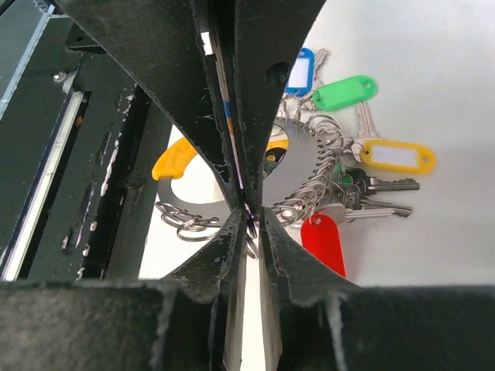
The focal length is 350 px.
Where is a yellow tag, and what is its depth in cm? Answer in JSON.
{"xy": [397, 156], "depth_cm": 24.0}
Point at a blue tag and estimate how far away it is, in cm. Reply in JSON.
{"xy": [300, 81], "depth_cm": 26.6}
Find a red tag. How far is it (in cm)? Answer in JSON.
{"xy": [319, 229], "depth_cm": 20.8}
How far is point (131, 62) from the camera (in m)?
0.077
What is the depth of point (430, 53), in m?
0.273
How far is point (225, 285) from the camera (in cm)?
7.1
